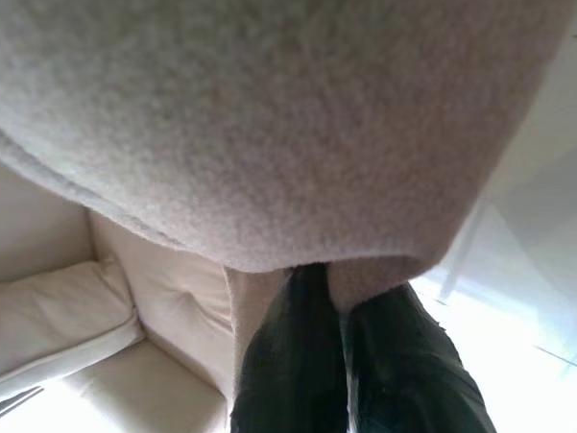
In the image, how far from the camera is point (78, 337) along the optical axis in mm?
890

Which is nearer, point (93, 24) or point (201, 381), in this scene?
point (93, 24)

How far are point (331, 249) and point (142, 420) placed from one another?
0.999 metres

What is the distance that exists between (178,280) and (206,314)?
93mm

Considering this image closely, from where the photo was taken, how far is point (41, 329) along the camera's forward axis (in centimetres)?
84.1

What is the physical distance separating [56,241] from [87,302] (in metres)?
0.160

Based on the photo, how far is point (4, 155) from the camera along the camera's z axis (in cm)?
7.0

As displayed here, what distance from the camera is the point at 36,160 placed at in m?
0.069

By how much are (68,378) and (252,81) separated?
1.217 metres

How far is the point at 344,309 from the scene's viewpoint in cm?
6.4

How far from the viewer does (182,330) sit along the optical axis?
0.906 m

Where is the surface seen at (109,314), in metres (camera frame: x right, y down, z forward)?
(-0.424, 0.233, 0.914)

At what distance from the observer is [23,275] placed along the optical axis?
2.692ft

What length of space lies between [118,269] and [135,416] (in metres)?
0.342

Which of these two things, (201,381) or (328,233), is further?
(201,381)

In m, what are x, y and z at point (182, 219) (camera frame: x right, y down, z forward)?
(-0.016, 0.001, 0.060)

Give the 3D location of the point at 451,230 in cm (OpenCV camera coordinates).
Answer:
(2.6, 0.2, 6.1)

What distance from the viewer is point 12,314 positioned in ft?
2.656

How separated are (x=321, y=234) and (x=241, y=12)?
35mm

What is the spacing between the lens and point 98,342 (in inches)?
37.22

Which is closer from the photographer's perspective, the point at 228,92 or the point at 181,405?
the point at 228,92
